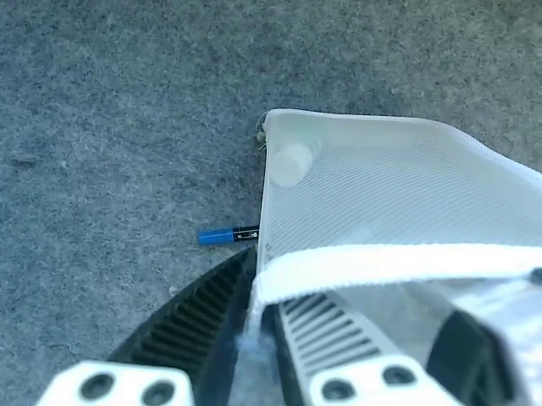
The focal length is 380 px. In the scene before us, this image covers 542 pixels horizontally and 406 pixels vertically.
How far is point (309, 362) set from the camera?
87mm

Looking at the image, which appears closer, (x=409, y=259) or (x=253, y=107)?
(x=409, y=259)

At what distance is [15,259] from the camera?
266 millimetres

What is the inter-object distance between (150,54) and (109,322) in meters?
0.193

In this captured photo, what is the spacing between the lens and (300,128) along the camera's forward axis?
27.5 centimetres

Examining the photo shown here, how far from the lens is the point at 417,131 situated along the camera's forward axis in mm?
277

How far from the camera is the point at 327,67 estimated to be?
11.24 inches

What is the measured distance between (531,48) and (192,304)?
33.1cm

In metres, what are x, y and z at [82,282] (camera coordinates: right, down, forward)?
(-0.131, 0.058, 0.270)

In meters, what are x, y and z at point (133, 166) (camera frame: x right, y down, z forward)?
(-0.096, -0.025, 0.274)

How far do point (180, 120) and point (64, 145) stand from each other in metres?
0.082

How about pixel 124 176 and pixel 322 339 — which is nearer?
pixel 322 339

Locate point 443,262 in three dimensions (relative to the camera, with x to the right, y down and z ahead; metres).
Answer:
(0.049, 0.017, 0.107)

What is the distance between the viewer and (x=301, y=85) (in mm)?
284

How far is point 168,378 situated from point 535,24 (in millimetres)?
364

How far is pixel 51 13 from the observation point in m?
0.268

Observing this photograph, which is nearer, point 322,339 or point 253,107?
point 322,339

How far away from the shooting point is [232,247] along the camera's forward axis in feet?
0.914

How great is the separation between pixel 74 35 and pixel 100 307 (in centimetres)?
19.3

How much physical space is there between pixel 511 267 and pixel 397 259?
31 millimetres

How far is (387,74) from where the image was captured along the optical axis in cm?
28.9
